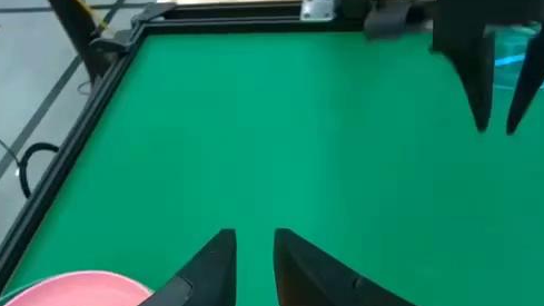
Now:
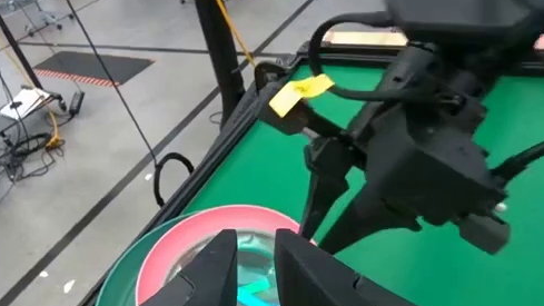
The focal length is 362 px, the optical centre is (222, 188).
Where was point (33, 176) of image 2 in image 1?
out of view
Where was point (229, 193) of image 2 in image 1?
[72, 234]
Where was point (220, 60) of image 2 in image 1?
[70, 23]
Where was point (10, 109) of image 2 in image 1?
out of view
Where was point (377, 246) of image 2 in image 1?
[252, 278]
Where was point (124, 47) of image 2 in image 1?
out of view
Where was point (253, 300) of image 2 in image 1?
out of view
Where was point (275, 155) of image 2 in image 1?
[124, 168]
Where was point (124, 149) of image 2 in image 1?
out of view
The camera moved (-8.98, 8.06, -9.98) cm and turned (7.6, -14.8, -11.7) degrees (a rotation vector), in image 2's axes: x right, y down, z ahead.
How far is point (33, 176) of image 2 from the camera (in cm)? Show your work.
Same point in image 1: out of view, so can't triangulate
Depth by eye ≈ 246.2 cm
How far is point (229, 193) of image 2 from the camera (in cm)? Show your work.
Same point in image 1: (72, 234)
Lens distortion: small
Without the rotation = (72, 234) rotated by (-7.6, 14.8, 11.7) degrees = (160, 258)
Shift in x = 160 − 229 = -69 px
Pixels from centre = 160 − 222 = -62 px
Depth = (focal length × move right − pixels from centre × move ahead) ÷ shift = (362 × (-8.98) − (-62) × (-9.98)) ÷ (-69) = (-3250.76 − 618.76) ÷ (-69) = -3869.52 ÷ (-69) = 56.1 cm
